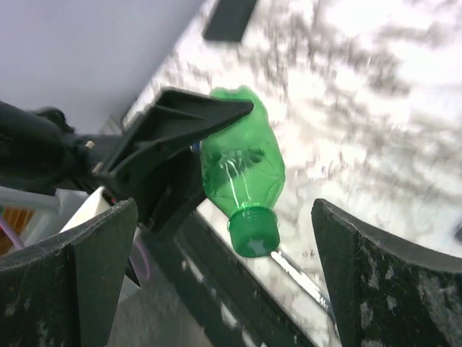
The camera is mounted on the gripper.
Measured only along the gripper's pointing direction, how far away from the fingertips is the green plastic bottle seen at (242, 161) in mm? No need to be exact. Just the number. 54
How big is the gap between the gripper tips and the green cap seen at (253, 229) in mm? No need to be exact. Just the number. 36
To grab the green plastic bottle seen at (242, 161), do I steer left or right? right
